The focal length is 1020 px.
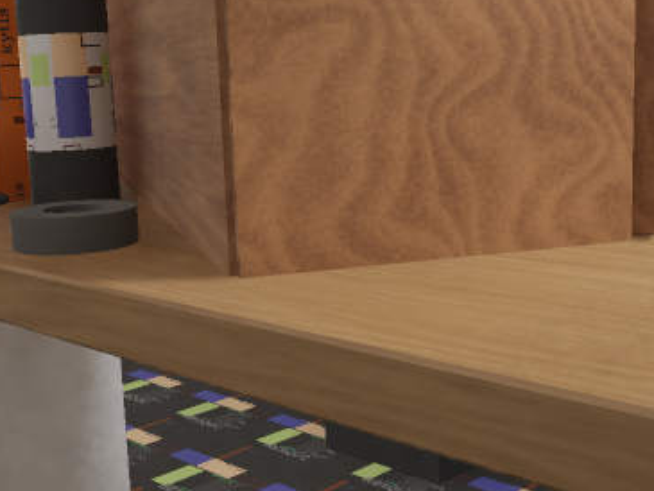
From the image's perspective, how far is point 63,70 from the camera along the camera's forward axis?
655 millimetres

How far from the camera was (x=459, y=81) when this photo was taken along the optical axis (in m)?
0.45

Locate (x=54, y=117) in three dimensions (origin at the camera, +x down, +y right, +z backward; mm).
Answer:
(-83, -177, -660)

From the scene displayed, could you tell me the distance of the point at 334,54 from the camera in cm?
43.3

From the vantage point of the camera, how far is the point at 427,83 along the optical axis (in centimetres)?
44.8

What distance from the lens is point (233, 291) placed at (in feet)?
1.35

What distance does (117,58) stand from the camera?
79.4 cm

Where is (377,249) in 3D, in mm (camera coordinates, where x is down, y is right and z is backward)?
(2, 22, -453)

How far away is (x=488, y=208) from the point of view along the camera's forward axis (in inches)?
18.36

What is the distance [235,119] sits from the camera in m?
0.42

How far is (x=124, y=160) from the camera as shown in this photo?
808mm

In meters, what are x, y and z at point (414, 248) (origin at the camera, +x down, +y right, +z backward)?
(0.001, 0.039, -0.459)
